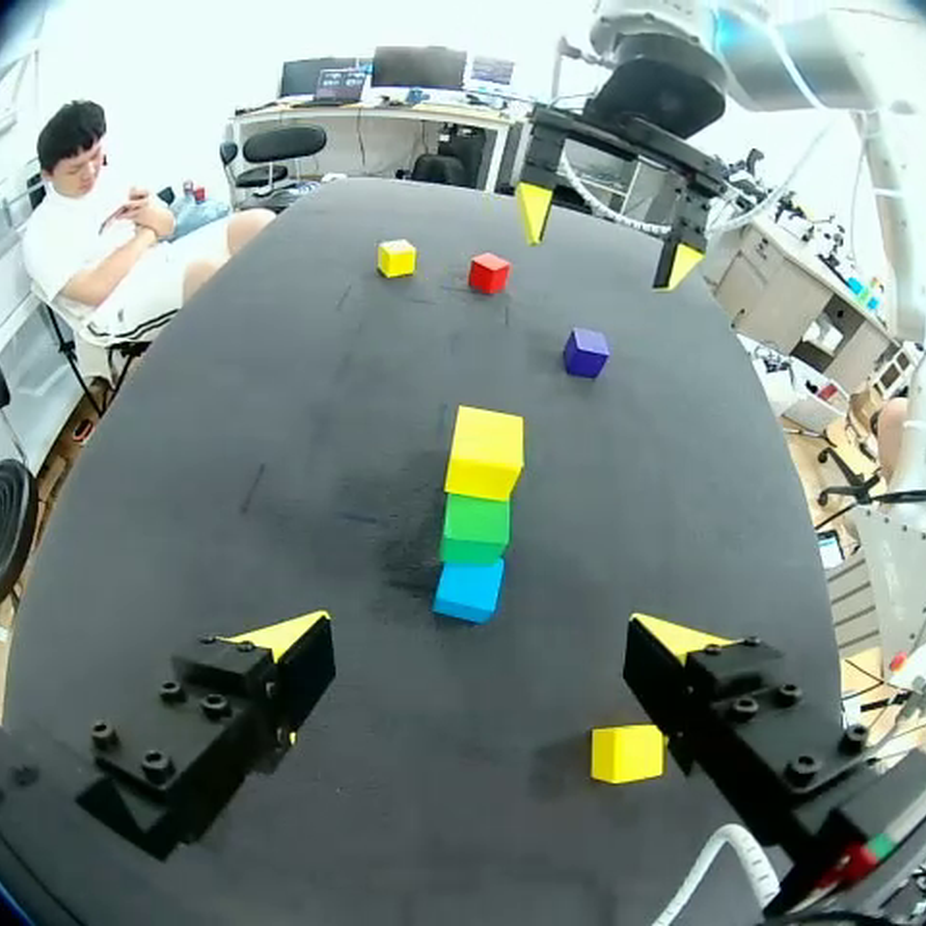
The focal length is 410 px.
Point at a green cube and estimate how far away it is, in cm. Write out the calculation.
Location: (479, 521)
Endpoints: (473, 564), (479, 497)
Span in pixels = √((479 − 473)² + (564 − 497)²) = 67 px
Actual span ≈ 3.4 cm
Depth = focal length × actual span / span in pixels = 410 × 3.4 / 67 = 20.8 cm
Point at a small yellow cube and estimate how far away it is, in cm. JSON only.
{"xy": [396, 255], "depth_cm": 37.0}
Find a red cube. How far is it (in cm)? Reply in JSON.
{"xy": [490, 271], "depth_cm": 37.5}
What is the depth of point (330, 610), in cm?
20.9
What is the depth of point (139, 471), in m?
0.22
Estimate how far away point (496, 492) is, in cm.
18.8
